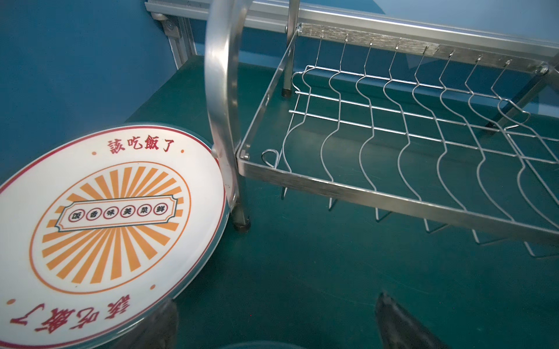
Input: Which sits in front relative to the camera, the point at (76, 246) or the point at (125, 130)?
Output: point at (76, 246)
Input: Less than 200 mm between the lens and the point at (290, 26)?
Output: No.
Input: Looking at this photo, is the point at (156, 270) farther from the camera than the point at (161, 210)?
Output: No.
